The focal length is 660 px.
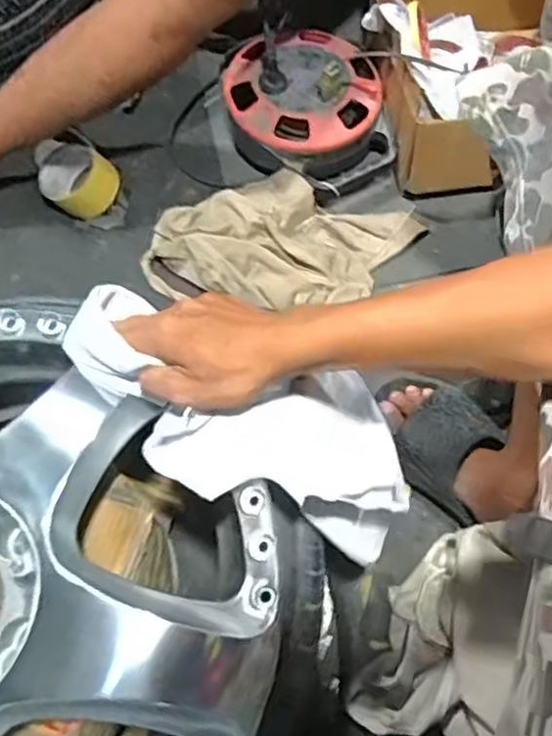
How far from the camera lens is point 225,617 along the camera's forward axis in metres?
0.457

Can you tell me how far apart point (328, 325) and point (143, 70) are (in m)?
0.459

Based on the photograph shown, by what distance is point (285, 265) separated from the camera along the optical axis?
0.808 m

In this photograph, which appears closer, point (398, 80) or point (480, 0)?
point (398, 80)

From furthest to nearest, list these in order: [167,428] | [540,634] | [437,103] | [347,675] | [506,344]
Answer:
[437,103], [347,675], [167,428], [506,344], [540,634]

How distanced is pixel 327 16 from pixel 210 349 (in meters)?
1.352

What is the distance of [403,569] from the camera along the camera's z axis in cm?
69.9

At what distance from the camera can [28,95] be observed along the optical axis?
2.480ft

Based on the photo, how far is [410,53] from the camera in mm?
740

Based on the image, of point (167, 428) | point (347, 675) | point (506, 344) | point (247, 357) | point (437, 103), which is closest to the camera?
point (506, 344)

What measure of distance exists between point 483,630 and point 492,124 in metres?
0.443

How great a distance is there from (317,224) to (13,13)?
0.497 m

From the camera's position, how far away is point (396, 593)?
2.258 feet

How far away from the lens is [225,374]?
0.439 m

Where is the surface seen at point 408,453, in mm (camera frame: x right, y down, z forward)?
(145, 90, 703)

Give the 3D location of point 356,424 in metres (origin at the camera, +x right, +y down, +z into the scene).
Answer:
(0.069, 0.045, 0.548)

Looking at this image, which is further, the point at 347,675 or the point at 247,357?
the point at 347,675

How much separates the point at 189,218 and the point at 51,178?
0.683 ft

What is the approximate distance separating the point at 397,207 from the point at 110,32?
402 mm

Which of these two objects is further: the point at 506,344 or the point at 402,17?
the point at 402,17

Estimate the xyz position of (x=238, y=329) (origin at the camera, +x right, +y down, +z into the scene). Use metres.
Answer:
(-0.022, -0.027, 0.440)

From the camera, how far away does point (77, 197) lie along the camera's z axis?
0.876m

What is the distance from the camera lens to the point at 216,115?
0.935 m
